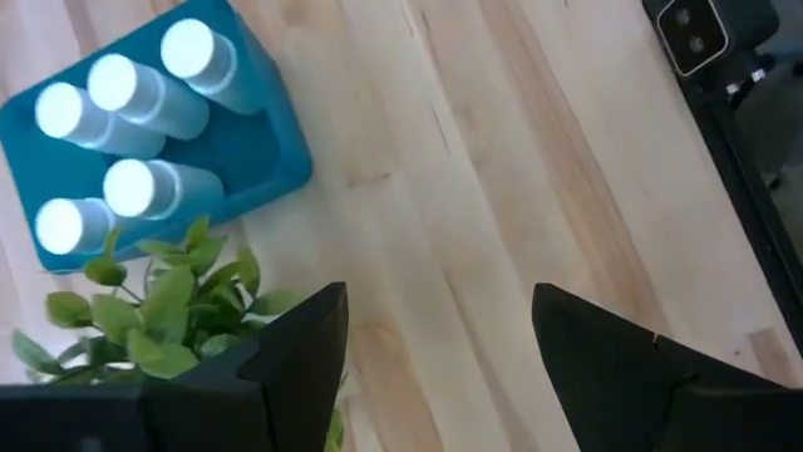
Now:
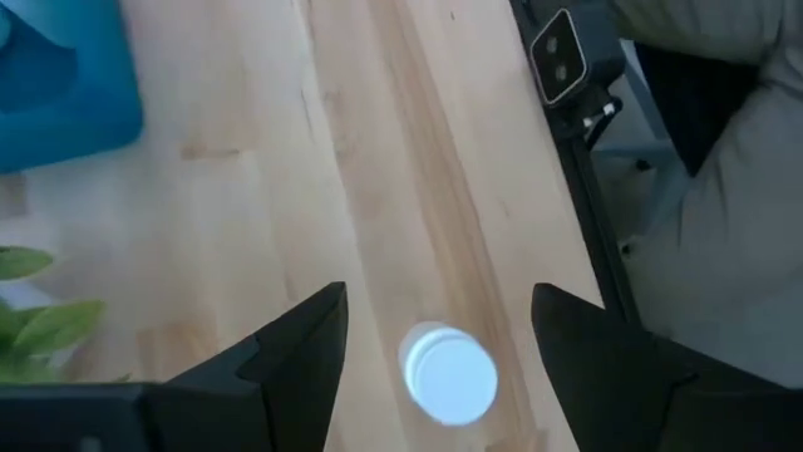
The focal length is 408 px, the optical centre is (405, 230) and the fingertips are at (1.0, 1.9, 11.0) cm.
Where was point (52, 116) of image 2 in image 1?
[267, 185]
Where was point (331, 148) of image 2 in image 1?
[467, 157]
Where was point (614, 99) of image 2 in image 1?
[763, 62]
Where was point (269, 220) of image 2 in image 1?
[423, 229]
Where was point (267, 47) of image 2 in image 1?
[397, 75]
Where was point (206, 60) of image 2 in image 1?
[349, 99]
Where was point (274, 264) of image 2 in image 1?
[434, 266]
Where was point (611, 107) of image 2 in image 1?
[761, 72]
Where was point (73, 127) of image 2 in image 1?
[277, 187]
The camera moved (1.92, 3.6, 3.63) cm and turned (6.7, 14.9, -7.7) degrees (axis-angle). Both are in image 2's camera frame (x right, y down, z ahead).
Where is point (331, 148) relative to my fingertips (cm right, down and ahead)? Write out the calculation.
Match in image 1: (467, 157)
Lens distortion: small
Corrected for the turn = (467, 157) rotated by (-6.7, -14.9, 7.7) degrees = (366, 208)
Disparity in y = 208 - 148 = 60 px
Pixels from centre = 208 - 230 = -22 px
Depth = (focal length * move down - pixels from centre * move ahead) / disparity = (408 * 3.6 - (-22) * 3.63) / 60 = (1468.8 - (-79.86)) / 60 = 1548.66 / 60 = 25.8 cm
Right of the camera = (x - centre x) * depth / focal length = (331 - 405) * 25.8 / 408 = -4.7 cm
Down from the camera = (y - centre y) * depth / focal length = (148 - 230) * 25.8 / 408 = -5.2 cm
Offset = (right, down, depth) - fingertips = (-4.7, -5.2, 25.8) - (1.0, 1.9, 11.0) = (-5.7, -7.1, 14.8) cm
Between the fingers? no
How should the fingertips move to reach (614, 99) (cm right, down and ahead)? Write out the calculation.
Match in image 1: (763, 62)
Lens distortion: small
Corrected for the turn = (763, 62) rotated by (-6.7, -14.9, 7.7) degrees = (612, 171)
Disparity in y = 171 - 99 = 72 px
Pixels from centre = 171 - 230 = -59 px
Depth = (focal length * move down - pixels from centre * move ahead) / disparity = (408 * 3.6 - (-59) * 3.63) / 72 = (1468.8 - (-214.17)) / 72 = 1682.97 / 72 = 23.4 cm
Right of the camera ~ 12.2 cm
Down from the camera ~ -7.5 cm
Offset = (right, down, depth) - fingertips = (12.2, -7.5, 23.4) - (1.0, 1.9, 11.0) = (11.2, -9.4, 12.4) cm
Between the fingers? no
